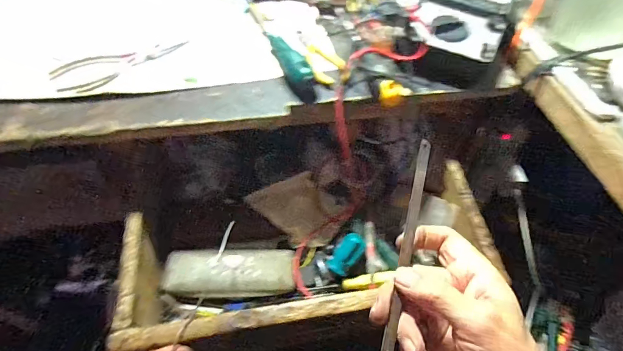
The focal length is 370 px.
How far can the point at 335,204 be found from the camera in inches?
20.37

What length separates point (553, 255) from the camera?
0.627 metres

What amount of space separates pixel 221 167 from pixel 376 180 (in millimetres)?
215

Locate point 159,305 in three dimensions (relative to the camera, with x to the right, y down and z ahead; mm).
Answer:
(-181, 156, 442)

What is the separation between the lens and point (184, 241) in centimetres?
46.1

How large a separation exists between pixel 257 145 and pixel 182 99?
119 millimetres

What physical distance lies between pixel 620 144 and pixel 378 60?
0.853ft

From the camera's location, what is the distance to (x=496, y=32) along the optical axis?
0.413 m

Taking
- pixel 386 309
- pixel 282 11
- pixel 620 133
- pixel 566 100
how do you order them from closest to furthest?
1. pixel 386 309
2. pixel 620 133
3. pixel 566 100
4. pixel 282 11

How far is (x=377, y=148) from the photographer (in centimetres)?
53.4

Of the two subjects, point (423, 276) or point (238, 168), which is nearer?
point (423, 276)

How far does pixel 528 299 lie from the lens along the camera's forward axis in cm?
57.3

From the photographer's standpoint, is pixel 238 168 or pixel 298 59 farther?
pixel 238 168

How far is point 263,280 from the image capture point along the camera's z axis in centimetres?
44.5

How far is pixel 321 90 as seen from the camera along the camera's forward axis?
40.6 cm

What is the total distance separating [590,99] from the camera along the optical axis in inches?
15.39

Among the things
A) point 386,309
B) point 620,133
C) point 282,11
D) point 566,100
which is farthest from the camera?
point 282,11

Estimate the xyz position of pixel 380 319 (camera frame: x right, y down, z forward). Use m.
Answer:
(0.048, 0.100, 0.250)

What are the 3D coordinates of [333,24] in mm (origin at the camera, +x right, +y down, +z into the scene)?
(28, -191, 480)

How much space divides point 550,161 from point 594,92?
265 mm

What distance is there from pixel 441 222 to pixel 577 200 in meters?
0.337

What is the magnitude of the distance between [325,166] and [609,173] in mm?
321

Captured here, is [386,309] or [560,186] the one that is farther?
[560,186]
